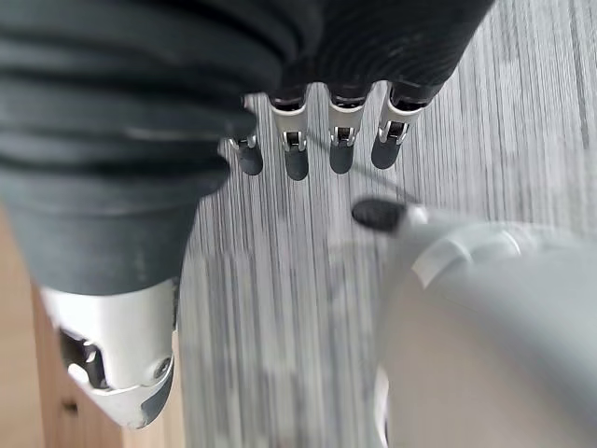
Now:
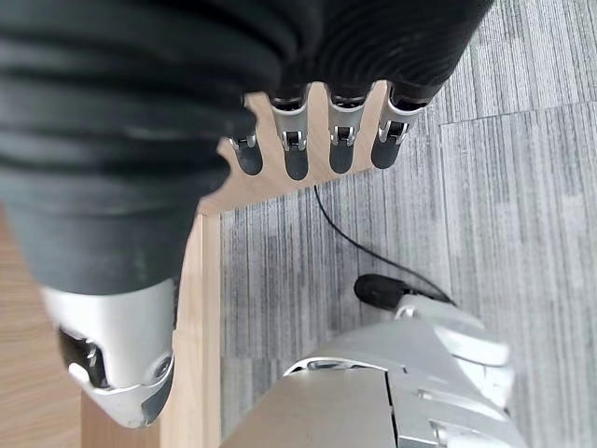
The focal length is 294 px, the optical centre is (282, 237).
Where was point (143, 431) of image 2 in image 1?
hidden
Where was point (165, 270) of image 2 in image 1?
on the gripper
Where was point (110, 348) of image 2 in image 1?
on the gripper
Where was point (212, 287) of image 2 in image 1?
hidden
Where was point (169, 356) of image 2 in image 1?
on the gripper
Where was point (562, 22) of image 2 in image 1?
out of view
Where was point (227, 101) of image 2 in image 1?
on the gripper
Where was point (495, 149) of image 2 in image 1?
hidden
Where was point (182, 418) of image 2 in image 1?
hidden
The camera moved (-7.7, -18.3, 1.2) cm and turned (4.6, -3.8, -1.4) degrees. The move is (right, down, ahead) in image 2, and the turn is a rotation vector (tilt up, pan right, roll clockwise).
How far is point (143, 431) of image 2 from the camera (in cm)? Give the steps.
Match in image 1: hidden, so can't triangulate
Depth ~ 67.0 cm
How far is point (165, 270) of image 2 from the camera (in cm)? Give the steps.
Match in image 1: it moves with the camera, so can't triangulate
Depth ~ 7.0 cm
